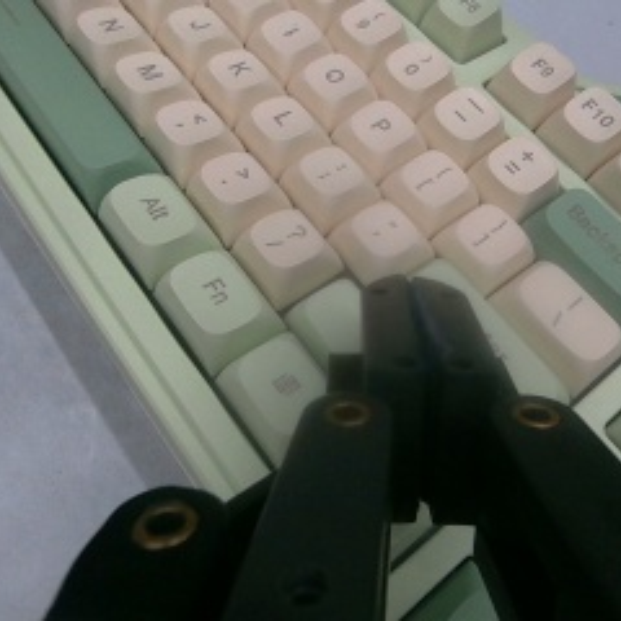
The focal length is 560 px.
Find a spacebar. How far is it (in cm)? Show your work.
Location: (97, 148)
Endpoints: (19, 110), (82, 65)
Apparent size = √((82 − 19)² + (110 − 65)²) = 77 px
Physical size ≈ 1.8 cm
Distance = focal length × physical size ÷ apparent size = 560 × 1.8 ÷ 77 = 13.1 cm
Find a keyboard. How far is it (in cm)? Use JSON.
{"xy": [257, 153], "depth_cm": 13.1}
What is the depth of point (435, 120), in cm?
13.6
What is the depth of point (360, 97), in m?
0.139
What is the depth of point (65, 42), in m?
0.141
